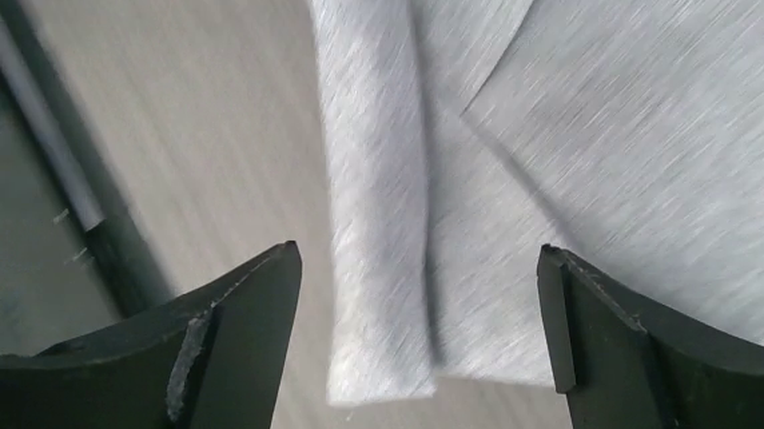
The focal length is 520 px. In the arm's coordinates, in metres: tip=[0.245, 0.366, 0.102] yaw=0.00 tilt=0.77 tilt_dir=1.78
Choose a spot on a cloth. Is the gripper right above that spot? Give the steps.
Cloth: at (601, 67)
Going straight down, the gripper lands at: (460, 213)
Offset right in the picture ≈ 0.057 m
Offset up in the picture ≈ 0.063 m
Picture right, in the arm's axes = (cos(yaw), sin(yaw)) = (cos(0.00), sin(0.00)) = (1.000, 0.000)
Picture up, in the arm's axes = (-sin(yaw), cos(yaw)) = (0.000, 1.000)
Move = offset right × picture right + offset up × picture up = 0.057 × (1.000, 0.000) + 0.063 × (0.000, 1.000) = (0.057, 0.063) m
Goal = tip + move = (0.245, 0.366) + (0.057, 0.063) = (0.302, 0.429) m
Length of the move = √(0.057² + 0.063²) = 0.085 m
Lined up (within 0.02 m)? 0.085 ≥ 0.02, so no
